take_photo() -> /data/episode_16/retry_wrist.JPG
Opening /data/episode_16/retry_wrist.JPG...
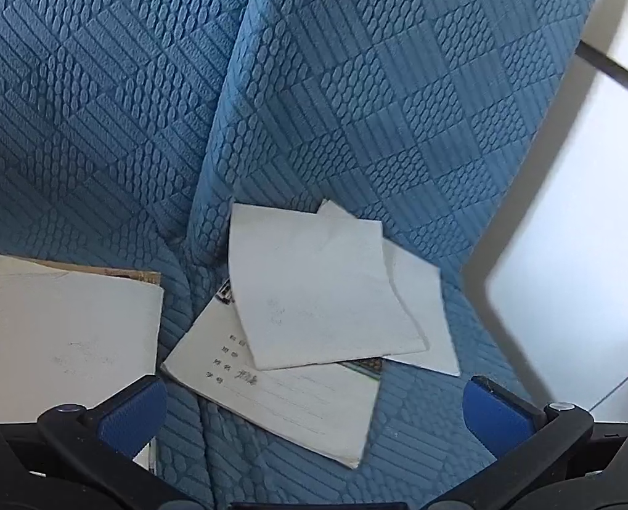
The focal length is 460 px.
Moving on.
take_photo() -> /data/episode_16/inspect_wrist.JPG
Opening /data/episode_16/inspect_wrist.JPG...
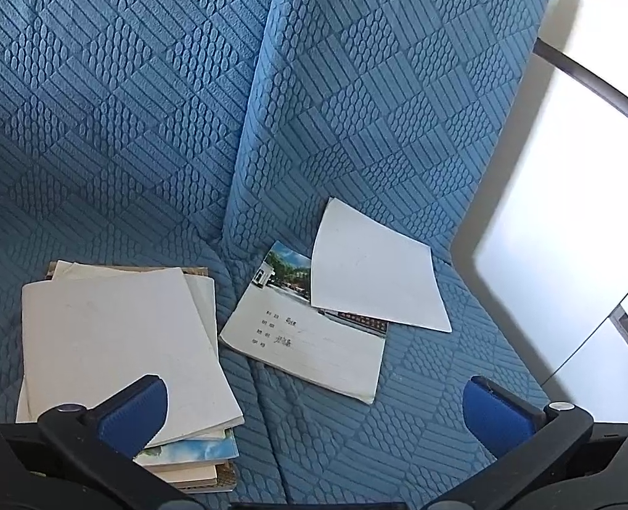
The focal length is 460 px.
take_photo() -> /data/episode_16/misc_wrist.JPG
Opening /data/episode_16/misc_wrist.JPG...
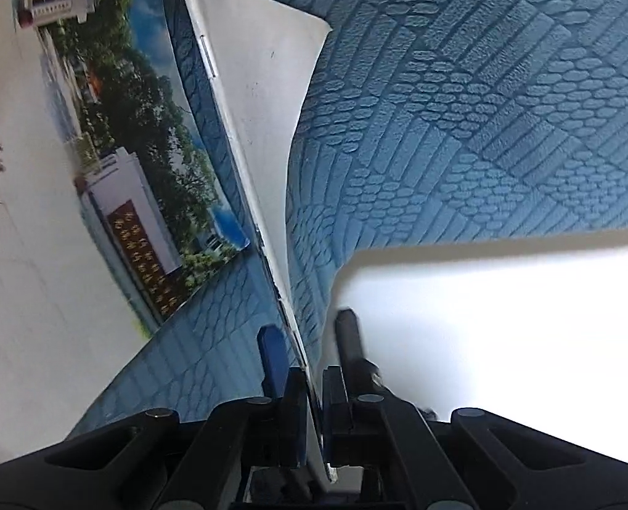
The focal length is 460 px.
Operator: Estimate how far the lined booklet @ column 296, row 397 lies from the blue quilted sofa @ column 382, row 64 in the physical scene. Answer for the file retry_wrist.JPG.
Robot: Somewhere around 11.7 inches.
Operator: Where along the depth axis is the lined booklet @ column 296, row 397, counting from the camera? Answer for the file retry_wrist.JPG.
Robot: Around 14.5 inches.
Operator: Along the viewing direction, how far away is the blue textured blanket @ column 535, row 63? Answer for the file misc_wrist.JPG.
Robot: About 7.8 inches.
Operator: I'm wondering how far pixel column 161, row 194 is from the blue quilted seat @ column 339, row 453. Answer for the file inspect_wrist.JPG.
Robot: That's roughly 14.2 inches.
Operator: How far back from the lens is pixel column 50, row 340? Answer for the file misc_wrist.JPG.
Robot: The depth is 6.4 inches.
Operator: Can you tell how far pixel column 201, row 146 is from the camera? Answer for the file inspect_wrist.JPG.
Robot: I'd estimate 20.0 inches.
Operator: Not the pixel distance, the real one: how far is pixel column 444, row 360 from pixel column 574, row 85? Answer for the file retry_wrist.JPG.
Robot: I get 16.0 inches.
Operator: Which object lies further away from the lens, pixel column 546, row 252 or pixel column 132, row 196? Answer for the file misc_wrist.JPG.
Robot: Pixel column 546, row 252, I'd say.
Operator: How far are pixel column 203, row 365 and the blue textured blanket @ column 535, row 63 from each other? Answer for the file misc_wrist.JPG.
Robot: Estimated: 9.4 inches.
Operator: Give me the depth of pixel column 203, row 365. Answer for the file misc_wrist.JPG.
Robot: About 9.8 inches.
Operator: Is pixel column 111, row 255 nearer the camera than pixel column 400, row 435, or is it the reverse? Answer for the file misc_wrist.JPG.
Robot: Pixel column 400, row 435 is nearer.
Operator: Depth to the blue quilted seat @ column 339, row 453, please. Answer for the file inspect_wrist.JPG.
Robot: I'd estimate 15.7 inches.
